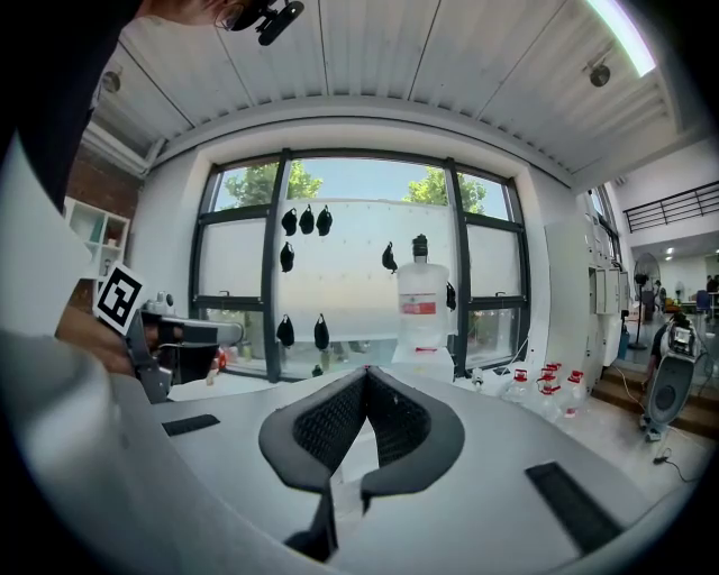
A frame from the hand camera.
The z-distance from the camera to the surface at (261, 355) is 1.34 m.
The surface at (421, 233) lies at a distance from the surface at (474, 363) of about 1.41 m.
From where the picture was taken, the surface at (471, 218) is about 1.46 m away.
The surface at (263, 206) has a depth from the camera of 1.34 m.
The surface at (421, 233) is at a depth of 1.48 m.
The vector from the surface at (261, 355) to the surface at (325, 184) has a length of 1.69 m.
The scene depth at the surface at (309, 293) is 1.39 m.
